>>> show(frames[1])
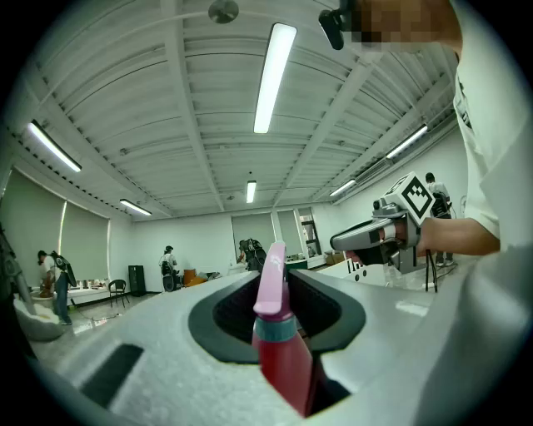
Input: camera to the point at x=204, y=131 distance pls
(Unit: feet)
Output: 5.1 feet
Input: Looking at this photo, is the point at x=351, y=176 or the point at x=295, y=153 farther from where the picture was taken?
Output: the point at x=351, y=176
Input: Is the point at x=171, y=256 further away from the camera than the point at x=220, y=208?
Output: no
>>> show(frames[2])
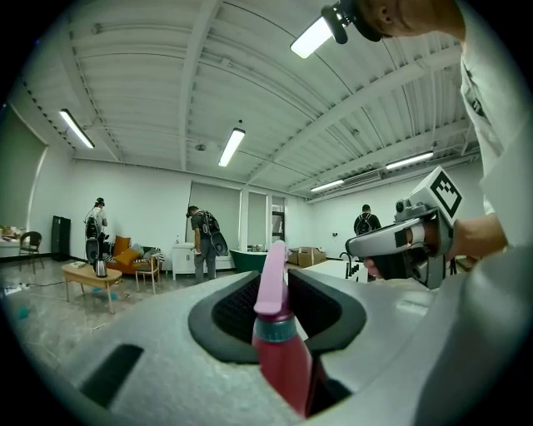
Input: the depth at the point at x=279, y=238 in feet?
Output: 16.1 feet
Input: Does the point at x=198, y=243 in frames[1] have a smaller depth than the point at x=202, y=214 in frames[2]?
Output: no
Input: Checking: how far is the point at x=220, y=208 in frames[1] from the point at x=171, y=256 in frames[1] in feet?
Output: 7.6 feet
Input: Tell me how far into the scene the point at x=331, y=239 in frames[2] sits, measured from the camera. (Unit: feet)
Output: 15.8 feet
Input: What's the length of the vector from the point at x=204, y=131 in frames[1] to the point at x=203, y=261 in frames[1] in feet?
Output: 13.1 feet
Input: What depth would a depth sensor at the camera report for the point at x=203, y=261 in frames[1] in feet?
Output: 12.9 feet
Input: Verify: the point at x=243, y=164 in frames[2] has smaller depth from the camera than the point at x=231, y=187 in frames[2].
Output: yes
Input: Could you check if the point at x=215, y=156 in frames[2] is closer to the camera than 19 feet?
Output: yes
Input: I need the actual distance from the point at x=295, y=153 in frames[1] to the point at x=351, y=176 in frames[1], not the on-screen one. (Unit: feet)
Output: 9.0 feet
